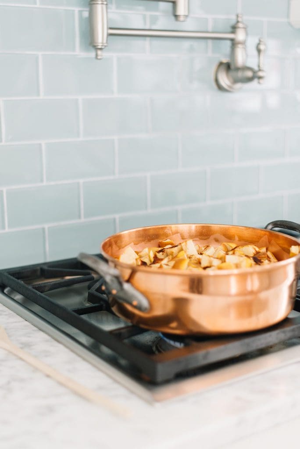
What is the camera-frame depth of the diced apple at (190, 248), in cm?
95.3
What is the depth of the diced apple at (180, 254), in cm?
92.4
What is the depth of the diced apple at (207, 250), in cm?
95.9
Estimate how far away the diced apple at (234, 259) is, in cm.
87.0
